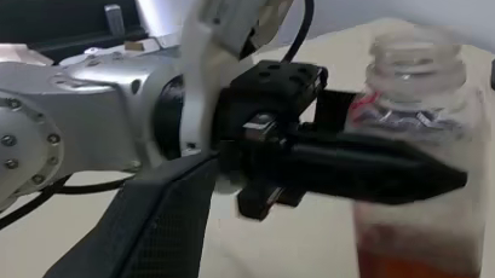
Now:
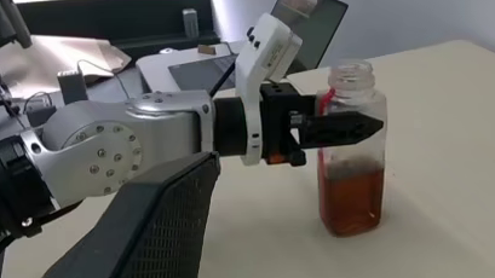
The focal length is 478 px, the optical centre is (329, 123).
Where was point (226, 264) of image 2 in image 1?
hidden
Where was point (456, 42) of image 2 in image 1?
[383, 20]
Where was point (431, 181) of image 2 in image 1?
hidden
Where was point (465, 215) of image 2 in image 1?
hidden
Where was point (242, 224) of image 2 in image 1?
hidden
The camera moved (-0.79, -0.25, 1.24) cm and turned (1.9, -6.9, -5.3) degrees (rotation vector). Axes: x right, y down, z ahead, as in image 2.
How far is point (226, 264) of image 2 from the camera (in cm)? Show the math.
Same point in image 1: hidden, so can't triangulate
Depth by eye ≈ 40.0 cm
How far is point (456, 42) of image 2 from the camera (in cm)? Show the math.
Same point in image 1: (383, 20)
Lens distortion: small
Without the rotation = (383, 20) rotated by (-1.9, 6.9, 5.3) degrees = (451, 43)
Parallax in x = 451 - 456 = -5 px, too small to triangulate
Depth by eye ≈ 87.0 cm
